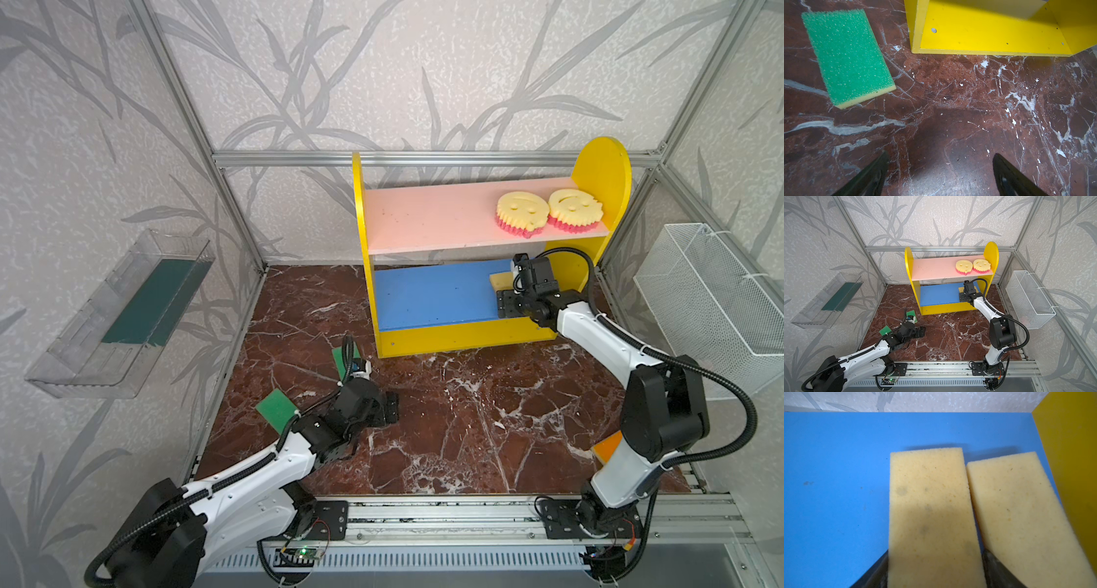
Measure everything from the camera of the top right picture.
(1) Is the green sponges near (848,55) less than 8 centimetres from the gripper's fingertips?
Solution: No
